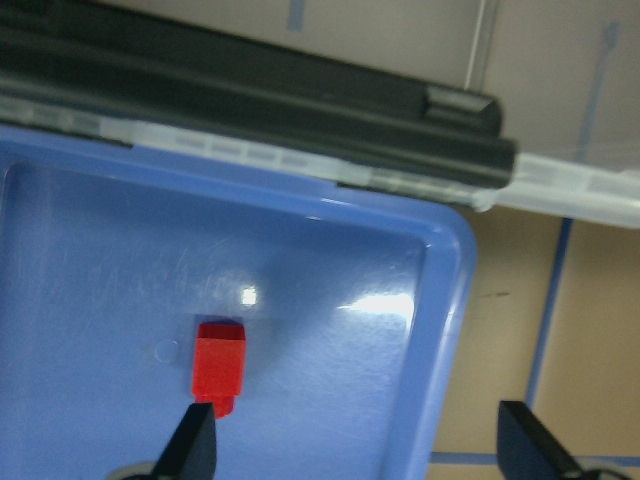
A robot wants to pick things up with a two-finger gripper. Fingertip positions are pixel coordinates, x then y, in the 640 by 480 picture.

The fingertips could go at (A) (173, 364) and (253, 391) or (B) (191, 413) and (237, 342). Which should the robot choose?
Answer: A

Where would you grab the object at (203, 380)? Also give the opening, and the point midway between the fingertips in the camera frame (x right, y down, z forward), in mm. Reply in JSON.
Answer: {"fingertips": [[177, 364], [257, 368]], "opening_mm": 54, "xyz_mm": [-73, 87, 317]}

